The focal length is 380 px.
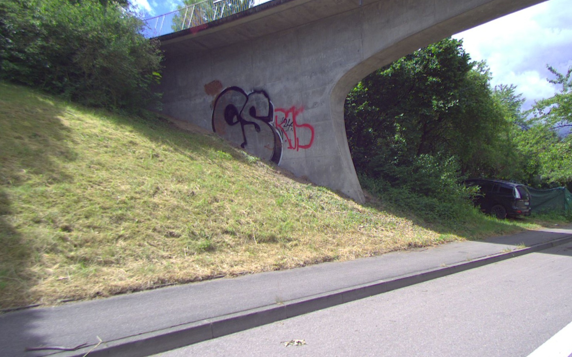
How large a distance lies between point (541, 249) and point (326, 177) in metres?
7.12

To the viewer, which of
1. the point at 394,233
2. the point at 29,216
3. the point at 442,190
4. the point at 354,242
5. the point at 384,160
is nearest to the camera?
the point at 29,216

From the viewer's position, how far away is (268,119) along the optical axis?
16157 millimetres

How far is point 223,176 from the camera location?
10.6m

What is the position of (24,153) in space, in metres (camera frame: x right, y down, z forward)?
(-4.94, -0.46, 7.28)

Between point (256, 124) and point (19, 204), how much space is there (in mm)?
11189

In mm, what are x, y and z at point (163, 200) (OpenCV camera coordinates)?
(-2472, 426, 7727)

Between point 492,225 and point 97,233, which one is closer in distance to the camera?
point 97,233

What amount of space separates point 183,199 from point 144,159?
199 centimetres

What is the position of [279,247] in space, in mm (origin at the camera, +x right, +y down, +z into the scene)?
(-129, 1325, 7510)

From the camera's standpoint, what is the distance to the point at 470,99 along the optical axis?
16917 millimetres

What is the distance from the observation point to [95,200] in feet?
22.1

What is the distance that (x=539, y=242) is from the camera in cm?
1035

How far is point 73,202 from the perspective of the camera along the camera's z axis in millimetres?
6479

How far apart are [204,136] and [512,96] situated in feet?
151

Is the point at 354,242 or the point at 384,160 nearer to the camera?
the point at 354,242

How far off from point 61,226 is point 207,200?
3.15 m

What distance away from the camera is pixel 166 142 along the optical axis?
12.4 metres

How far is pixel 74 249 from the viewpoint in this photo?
5.50 m

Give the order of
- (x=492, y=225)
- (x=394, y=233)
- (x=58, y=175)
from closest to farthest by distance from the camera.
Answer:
(x=58, y=175)
(x=394, y=233)
(x=492, y=225)

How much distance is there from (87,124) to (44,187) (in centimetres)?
421

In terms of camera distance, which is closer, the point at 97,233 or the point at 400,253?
the point at 97,233

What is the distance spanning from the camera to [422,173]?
52.3 ft
